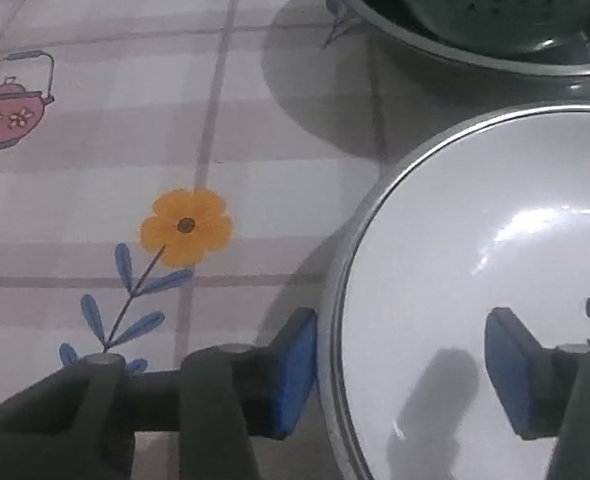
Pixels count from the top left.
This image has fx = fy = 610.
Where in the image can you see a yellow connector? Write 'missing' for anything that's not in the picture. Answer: missing
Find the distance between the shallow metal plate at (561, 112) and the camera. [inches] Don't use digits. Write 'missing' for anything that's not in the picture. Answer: Eight inches.
